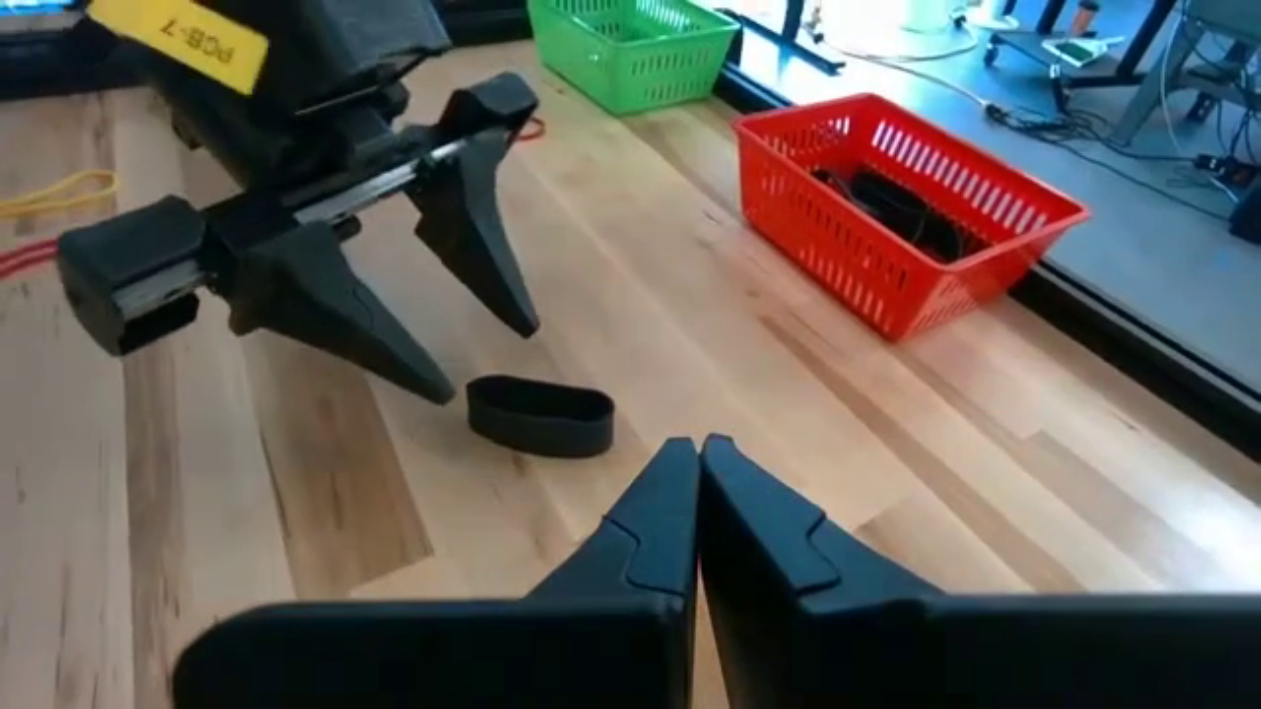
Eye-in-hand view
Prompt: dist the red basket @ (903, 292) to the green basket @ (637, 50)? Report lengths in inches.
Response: 10.3 in

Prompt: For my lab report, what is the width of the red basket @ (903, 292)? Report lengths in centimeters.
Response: 15.7 cm

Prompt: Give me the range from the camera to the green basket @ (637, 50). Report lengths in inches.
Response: 17.1 in

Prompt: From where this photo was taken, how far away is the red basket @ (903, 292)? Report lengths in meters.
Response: 0.289 m

